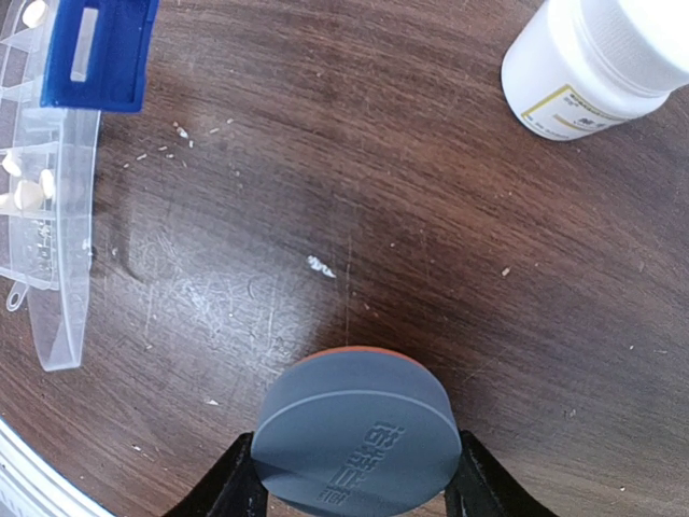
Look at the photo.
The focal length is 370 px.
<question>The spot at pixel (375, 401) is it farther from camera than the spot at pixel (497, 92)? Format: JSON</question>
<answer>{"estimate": false}</answer>
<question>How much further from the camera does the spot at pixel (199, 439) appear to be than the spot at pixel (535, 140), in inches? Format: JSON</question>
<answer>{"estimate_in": 1.0}</answer>
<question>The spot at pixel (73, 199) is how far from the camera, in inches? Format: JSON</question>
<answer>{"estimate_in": 4.1}</answer>
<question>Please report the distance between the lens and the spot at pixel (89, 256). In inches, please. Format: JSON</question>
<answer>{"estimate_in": 4.5}</answer>
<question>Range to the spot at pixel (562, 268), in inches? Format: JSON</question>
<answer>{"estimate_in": 3.9}</answer>
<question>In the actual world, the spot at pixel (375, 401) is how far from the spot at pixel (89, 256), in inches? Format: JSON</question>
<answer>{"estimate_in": 4.6}</answer>
